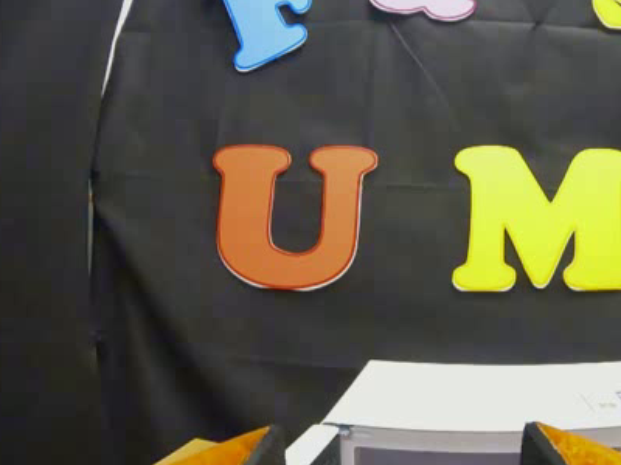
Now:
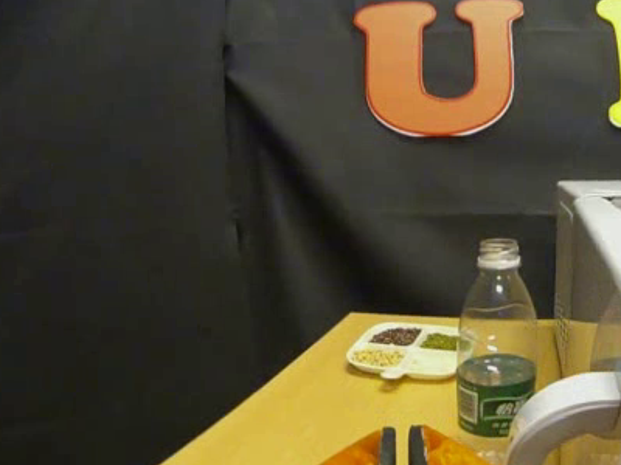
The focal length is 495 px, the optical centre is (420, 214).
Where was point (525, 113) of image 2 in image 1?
[367, 272]
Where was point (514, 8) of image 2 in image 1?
[368, 160]
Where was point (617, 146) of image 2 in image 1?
[458, 310]
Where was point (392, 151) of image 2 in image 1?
[238, 297]
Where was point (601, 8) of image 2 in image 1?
[460, 160]
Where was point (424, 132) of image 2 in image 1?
[268, 284]
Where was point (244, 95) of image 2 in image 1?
[109, 225]
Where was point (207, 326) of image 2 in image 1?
[73, 435]
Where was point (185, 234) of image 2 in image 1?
[51, 354]
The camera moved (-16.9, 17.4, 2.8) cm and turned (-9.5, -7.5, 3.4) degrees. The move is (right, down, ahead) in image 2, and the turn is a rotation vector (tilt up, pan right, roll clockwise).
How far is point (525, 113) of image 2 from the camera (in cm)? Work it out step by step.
Same point in image 1: (367, 272)
Lens distortion: too large to triangulate
Estimated depth ≈ 84.9 cm
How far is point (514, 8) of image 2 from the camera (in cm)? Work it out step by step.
Same point in image 1: (368, 160)
Lens distortion: too large to triangulate
Estimated depth ≈ 83.9 cm
